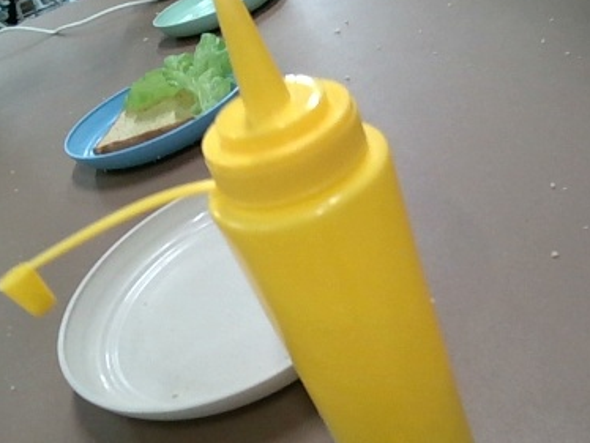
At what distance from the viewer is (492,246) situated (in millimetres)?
309

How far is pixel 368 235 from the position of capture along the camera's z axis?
0.143 meters

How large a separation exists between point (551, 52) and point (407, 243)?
372mm

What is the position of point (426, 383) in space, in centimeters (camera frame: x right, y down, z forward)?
(3.9, 4.8, 17.5)

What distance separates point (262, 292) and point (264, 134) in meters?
0.043

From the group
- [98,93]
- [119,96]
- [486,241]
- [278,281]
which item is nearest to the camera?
[278,281]

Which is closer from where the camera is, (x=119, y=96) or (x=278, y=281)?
(x=278, y=281)

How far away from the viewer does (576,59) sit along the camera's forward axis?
0.439m

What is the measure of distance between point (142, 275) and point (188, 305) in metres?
0.050

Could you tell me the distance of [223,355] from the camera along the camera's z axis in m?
0.307

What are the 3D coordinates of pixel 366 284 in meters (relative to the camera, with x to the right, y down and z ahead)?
(0.018, 0.015, 0.148)

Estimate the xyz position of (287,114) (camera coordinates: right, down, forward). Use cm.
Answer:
(-0.1, -2.3, 13.6)

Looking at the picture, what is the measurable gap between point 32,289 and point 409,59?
452 millimetres

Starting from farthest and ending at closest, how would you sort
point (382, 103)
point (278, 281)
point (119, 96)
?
point (119, 96)
point (382, 103)
point (278, 281)

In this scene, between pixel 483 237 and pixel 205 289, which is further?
pixel 205 289

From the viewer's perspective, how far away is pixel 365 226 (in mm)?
141

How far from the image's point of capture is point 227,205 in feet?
0.472

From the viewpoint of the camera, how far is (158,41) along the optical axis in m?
0.924

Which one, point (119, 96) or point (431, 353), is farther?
point (119, 96)

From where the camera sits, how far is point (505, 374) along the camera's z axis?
9.57 inches

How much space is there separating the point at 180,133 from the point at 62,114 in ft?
1.104

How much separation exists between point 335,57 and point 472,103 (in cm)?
20.9

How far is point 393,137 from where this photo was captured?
1.441 feet
